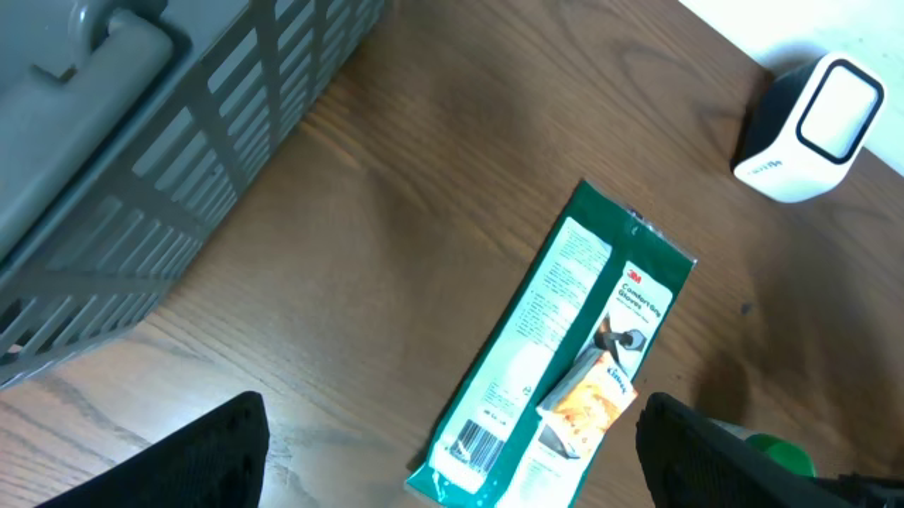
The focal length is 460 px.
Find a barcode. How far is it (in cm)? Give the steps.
Location: (475, 450)
Edges: (457, 435), (496, 459)
Size in pixels = √((496 - 457)² + (459 - 435)²) = 46 px
Physical size ≈ 3.7 cm
Depth = focal length · physical size / size in pixels = 460 · 3.7 / 46 = 37.0 cm
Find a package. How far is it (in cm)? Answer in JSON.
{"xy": [591, 302], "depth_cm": 40.5}
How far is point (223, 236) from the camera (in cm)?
34.0
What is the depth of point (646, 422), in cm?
9.3
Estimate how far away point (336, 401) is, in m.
0.350
